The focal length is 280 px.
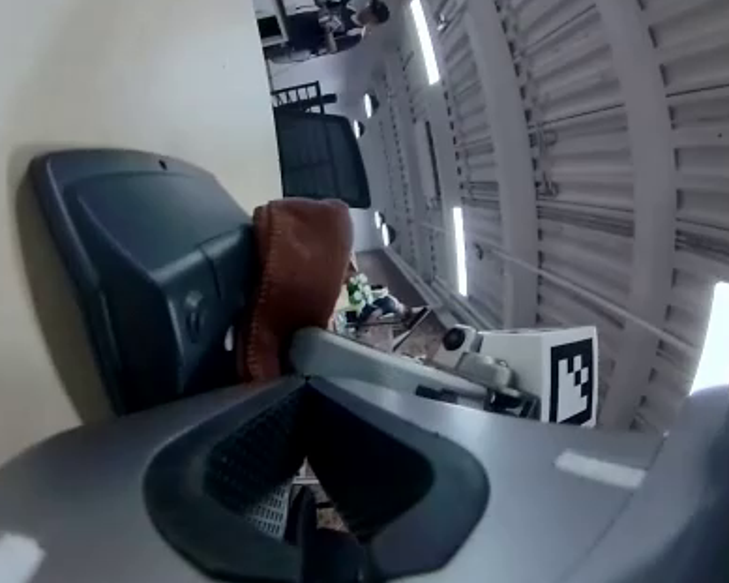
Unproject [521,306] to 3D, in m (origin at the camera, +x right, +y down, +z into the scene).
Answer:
(1.808, 0.210, 3.206)

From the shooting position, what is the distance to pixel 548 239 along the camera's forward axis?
281.4 centimetres

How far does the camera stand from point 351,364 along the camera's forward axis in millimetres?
129

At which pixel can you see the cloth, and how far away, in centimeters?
[298, 276], 13.2 centimeters

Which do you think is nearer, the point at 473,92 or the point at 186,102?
the point at 186,102

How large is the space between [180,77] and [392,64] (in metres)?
4.95

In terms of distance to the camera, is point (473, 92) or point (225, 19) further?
point (473, 92)

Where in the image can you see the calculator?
[143,270]

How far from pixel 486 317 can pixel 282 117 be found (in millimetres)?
3734

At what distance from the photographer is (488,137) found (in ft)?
10.35

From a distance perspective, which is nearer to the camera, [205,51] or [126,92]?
[126,92]

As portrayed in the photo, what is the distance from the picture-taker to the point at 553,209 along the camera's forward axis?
2608 mm

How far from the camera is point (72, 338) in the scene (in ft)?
0.20

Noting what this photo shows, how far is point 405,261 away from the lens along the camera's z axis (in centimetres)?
497.0

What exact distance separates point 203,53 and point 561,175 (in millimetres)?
3121

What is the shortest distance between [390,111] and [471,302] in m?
3.20

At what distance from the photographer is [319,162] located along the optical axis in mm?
980

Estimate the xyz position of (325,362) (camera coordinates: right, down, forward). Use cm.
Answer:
(-1.7, 3.3, 12.9)

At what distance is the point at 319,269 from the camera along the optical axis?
5.39 inches
